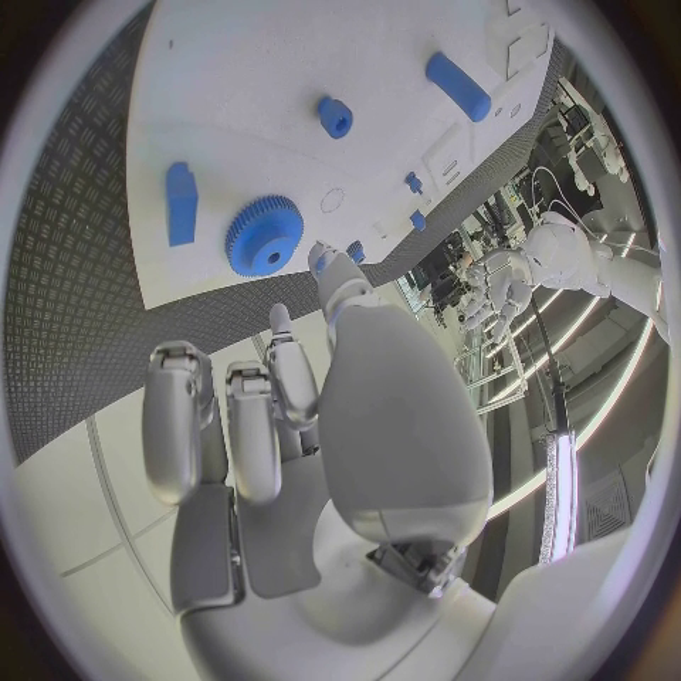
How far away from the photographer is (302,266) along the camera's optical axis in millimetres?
223

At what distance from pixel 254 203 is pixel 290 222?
0.028 meters

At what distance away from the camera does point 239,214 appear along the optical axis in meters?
0.107

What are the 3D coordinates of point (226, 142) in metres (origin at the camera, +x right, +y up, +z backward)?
(-0.051, 0.076, -0.065)

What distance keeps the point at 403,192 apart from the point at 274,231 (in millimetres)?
174

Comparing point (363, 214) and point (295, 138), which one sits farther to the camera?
point (363, 214)

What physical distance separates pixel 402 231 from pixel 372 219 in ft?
0.417

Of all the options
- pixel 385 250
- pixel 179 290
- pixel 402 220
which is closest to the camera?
pixel 179 290

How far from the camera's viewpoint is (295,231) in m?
0.135

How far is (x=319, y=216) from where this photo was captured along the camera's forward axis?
162mm

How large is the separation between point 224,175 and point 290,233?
0.191 ft

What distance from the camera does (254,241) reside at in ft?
0.381

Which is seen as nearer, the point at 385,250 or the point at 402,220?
the point at 402,220

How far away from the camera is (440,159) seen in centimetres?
15.9

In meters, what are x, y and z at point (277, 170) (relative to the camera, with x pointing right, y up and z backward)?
(-0.035, 0.084, -0.098)

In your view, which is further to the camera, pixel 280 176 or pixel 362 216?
pixel 362 216

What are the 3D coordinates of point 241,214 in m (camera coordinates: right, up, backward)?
(-0.059, 0.066, -0.107)

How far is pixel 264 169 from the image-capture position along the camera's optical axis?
92 millimetres

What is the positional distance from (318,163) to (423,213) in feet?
0.865

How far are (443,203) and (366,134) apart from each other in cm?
30.1

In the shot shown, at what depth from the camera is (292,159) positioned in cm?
9.7

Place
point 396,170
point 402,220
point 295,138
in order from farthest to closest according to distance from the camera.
point 402,220 > point 396,170 > point 295,138

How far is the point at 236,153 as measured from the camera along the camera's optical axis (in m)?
0.073
